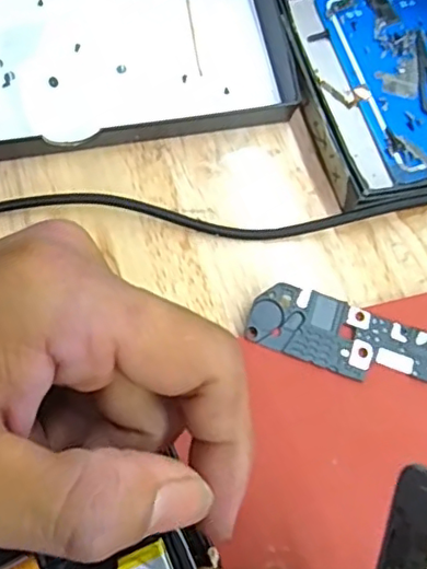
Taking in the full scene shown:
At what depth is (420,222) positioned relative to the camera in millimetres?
239

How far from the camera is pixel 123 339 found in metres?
0.131

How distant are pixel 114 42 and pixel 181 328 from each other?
15.0cm

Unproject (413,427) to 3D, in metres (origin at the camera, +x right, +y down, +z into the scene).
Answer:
(0.063, 0.045, 0.211)

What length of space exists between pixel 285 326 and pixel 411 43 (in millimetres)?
129

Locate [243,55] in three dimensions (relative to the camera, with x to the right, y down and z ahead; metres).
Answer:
(0.011, -0.092, 0.245)

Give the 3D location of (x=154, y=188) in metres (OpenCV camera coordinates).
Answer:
(-0.022, -0.036, 0.227)

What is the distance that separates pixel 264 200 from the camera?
23.3cm

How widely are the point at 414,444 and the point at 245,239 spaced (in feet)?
0.283

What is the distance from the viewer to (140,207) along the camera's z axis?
0.218 meters

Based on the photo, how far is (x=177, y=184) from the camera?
0.230 meters

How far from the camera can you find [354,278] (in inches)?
9.06

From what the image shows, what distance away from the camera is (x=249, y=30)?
0.250 metres

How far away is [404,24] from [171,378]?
0.191 m

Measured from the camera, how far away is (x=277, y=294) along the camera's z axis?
216 millimetres

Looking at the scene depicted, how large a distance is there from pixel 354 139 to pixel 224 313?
0.084 meters

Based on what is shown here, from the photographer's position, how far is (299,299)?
216 millimetres
